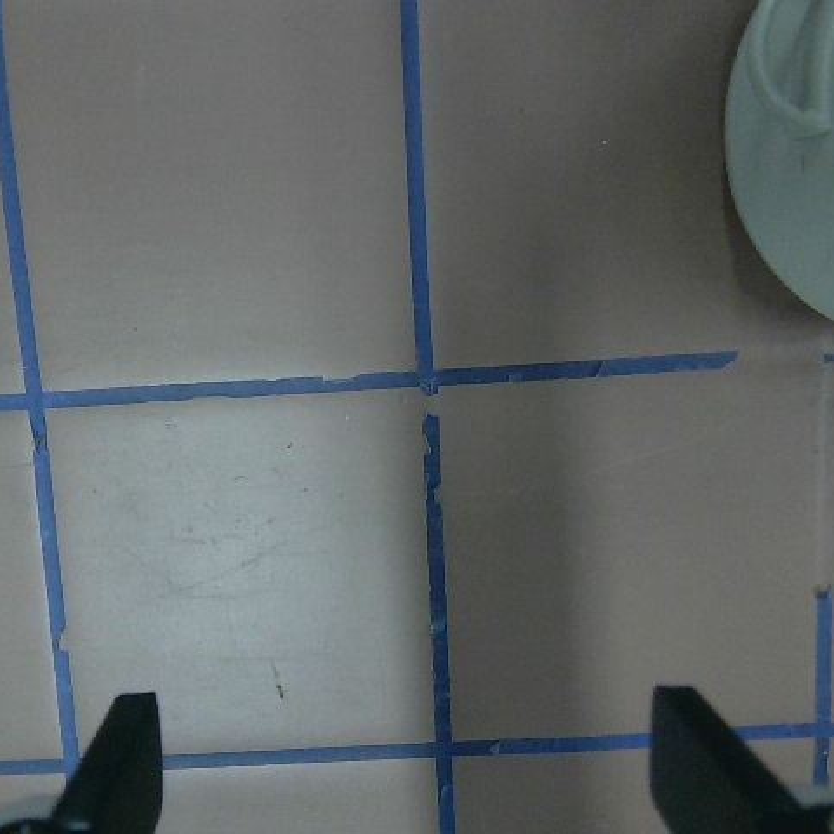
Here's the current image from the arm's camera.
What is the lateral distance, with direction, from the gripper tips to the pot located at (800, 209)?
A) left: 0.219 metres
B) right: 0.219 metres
B) right: 0.219 metres
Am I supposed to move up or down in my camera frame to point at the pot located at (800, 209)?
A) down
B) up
B) up
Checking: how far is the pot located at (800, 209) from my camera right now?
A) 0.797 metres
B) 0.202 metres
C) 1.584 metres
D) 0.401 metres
D) 0.401 metres
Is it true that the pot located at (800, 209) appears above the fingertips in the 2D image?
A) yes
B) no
A) yes
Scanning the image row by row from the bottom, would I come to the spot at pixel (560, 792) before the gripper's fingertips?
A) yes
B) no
A) yes
